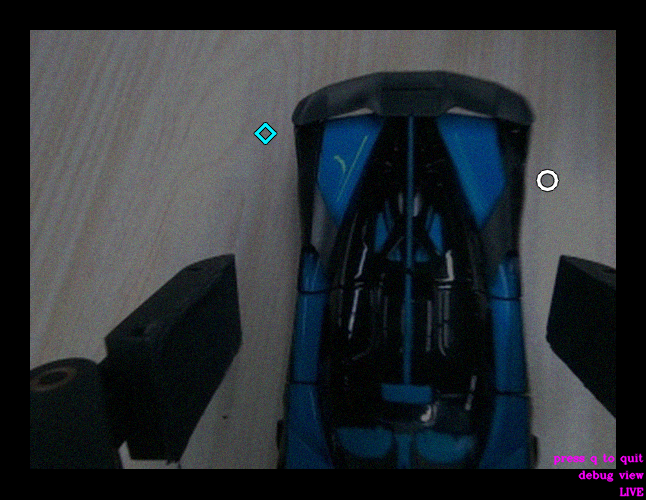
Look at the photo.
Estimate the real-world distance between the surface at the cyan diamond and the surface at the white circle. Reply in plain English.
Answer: Around 0.106m, point to point.
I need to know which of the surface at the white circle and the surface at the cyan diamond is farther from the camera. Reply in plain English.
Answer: It's the surface at the cyan diamond.
